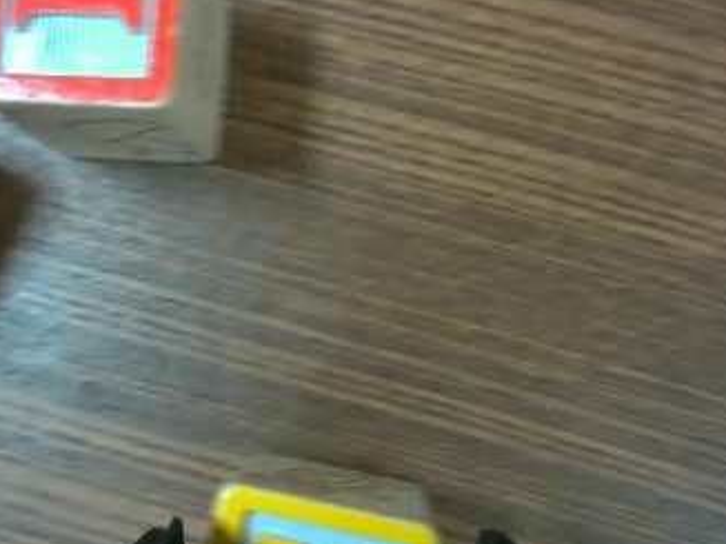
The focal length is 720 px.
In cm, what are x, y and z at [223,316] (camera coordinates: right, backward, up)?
(-2.5, -12.5, -0.8)

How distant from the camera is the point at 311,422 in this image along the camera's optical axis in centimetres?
12.3

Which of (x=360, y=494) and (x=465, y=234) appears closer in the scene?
(x=360, y=494)

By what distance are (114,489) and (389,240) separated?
0.065 m

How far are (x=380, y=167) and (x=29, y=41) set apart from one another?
0.059 meters

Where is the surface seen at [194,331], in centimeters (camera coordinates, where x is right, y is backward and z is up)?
(-3.0, -12.5, -1.1)

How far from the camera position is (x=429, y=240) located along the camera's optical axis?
126 mm

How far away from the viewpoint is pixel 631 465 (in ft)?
0.399

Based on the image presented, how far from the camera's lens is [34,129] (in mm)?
111

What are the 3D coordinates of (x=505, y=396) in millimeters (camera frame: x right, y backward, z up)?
(24, -123, -21)

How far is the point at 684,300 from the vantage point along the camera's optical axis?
12.5cm

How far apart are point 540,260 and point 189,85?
65mm

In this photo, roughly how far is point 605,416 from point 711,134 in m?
0.052

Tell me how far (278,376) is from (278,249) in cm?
2.2

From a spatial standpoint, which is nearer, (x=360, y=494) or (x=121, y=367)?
(x=360, y=494)

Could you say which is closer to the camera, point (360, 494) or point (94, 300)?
point (360, 494)

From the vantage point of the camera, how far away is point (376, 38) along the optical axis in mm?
130

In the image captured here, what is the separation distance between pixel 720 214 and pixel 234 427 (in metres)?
0.091

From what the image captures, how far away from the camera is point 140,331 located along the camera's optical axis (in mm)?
125

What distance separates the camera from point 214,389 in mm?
124

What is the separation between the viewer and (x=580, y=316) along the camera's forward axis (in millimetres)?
125
